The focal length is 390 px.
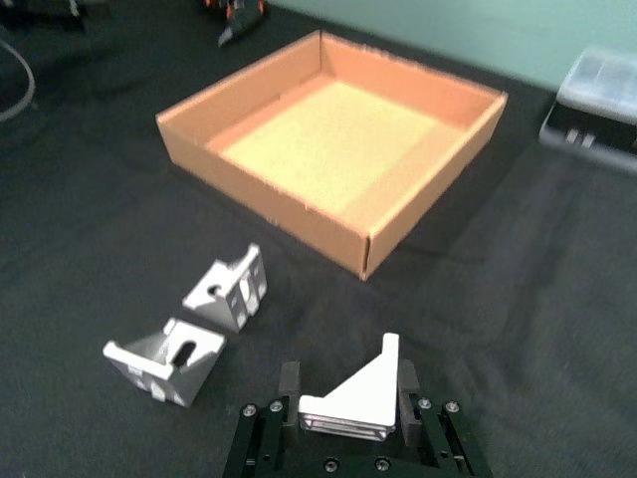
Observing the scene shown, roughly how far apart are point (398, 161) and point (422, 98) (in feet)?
0.280

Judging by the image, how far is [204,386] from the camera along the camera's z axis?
207mm

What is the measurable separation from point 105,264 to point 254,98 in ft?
0.661

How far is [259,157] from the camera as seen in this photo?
33.0 centimetres

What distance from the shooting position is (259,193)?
0.874ft

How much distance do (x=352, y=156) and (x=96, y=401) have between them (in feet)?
0.808

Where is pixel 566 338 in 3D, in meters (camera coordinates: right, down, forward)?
(0.144, 0.057, 0.225)

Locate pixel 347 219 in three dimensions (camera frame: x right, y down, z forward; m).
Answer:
(0.022, -0.015, 0.281)

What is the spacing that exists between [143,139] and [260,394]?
0.842 ft

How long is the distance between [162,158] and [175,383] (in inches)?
8.40

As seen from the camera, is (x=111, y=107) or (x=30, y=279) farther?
(x=111, y=107)

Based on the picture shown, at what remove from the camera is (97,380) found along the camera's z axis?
208 mm

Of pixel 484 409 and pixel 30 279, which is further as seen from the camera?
pixel 30 279

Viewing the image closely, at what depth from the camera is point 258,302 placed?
235mm

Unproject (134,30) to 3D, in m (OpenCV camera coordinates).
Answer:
(-0.237, -0.272, 0.503)

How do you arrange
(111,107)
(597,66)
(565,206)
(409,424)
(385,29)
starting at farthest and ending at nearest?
1. (385,29)
2. (111,107)
3. (597,66)
4. (565,206)
5. (409,424)

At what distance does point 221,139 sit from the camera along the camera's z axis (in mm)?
346

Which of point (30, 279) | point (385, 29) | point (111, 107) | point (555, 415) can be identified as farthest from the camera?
point (385, 29)

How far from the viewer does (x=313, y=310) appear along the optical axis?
9.29 inches

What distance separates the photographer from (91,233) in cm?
27.6

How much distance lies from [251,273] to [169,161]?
16.6cm

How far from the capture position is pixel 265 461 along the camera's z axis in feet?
0.374

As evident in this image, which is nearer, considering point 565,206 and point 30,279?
point 30,279
